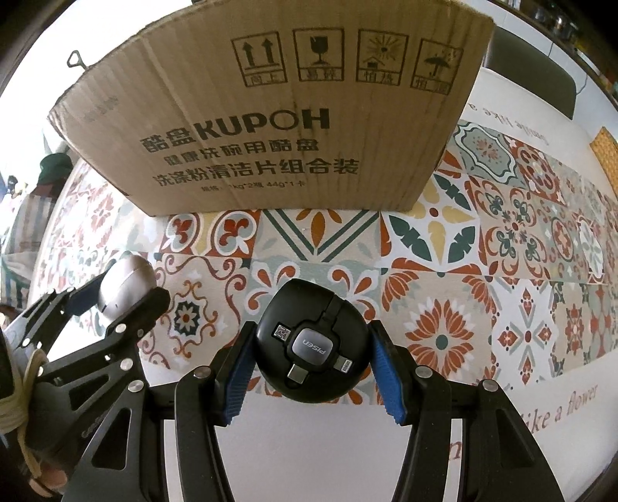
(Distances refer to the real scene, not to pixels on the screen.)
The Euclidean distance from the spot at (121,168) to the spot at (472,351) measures 27.4 centimetres.
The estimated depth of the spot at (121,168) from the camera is 11.3 centimetres.
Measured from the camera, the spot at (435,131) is 8.9 centimetres away.
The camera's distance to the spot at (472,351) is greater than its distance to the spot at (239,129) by 3.6 centimetres.
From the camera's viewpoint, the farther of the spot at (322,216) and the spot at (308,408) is the spot at (322,216).
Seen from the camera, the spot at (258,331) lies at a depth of 10.2 centimetres.
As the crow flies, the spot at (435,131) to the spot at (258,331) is 12.5 centimetres.
